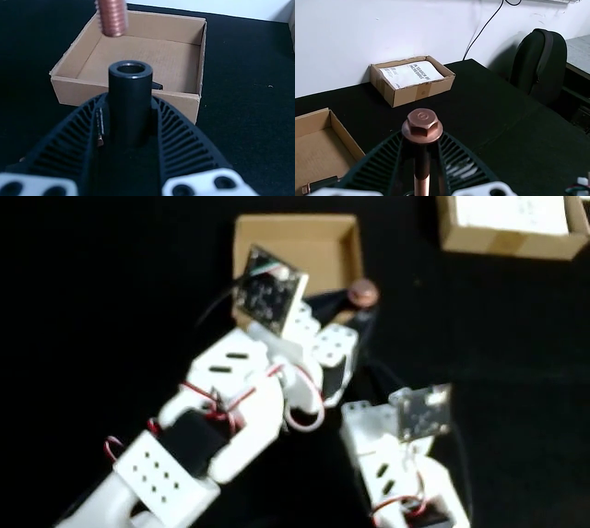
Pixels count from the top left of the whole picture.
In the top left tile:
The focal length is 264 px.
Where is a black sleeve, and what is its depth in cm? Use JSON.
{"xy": [130, 89], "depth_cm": 10.9}
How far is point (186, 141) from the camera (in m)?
0.095
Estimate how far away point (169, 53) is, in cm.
37.0
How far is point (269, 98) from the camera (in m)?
0.305
